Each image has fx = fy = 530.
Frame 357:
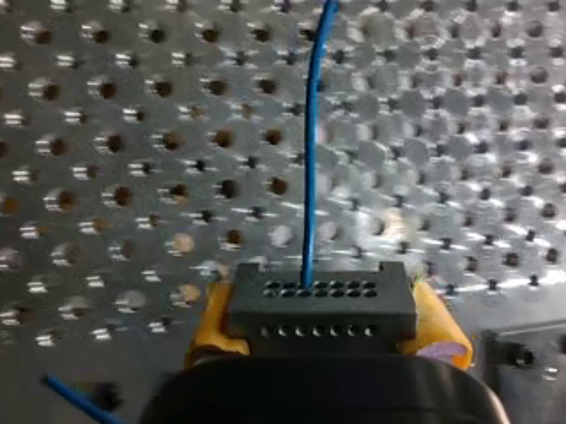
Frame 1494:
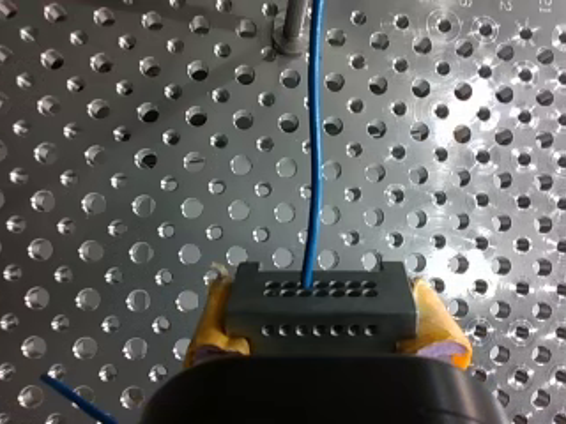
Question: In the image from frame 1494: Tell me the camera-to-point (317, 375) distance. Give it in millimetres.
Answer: Approx. 78mm

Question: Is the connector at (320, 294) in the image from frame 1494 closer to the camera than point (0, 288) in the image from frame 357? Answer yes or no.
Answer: Yes

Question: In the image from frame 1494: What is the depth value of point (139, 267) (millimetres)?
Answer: Approx. 228mm

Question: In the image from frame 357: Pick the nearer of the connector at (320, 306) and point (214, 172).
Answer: The connector at (320, 306)

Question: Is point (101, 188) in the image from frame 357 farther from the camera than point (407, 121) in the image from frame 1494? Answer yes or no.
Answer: No

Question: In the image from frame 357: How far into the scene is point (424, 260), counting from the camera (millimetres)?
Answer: Approx. 223mm

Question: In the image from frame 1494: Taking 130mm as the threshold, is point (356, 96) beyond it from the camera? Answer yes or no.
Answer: Yes

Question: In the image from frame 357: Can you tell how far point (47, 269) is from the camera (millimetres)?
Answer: Approx. 199mm

